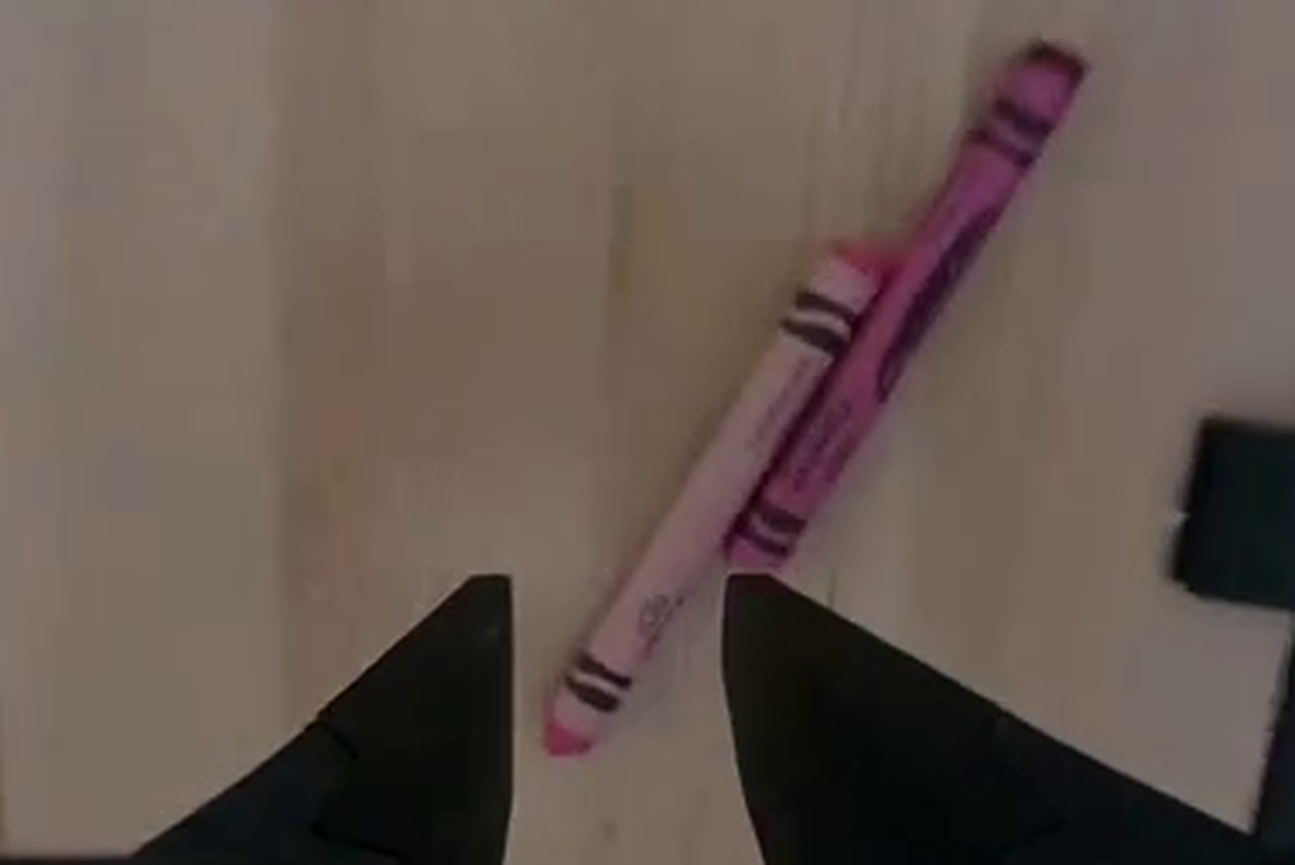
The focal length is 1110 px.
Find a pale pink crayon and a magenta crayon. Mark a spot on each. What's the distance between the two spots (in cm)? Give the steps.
Pale pink crayon: pixel (821, 316), depth ≈ 15.6 cm
Magenta crayon: pixel (1037, 94), depth ≈ 14.8 cm
Difference across the image ≈ 4.0 cm
Depth difference = 15.6 − 14.8 = 0.8 cm
Total distance = √(difference across the image² + depth difference²) = √(4.0² + 0.8²) = 4.1 cm
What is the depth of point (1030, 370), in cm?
16.1
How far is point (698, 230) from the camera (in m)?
0.158
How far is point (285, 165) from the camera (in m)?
0.158
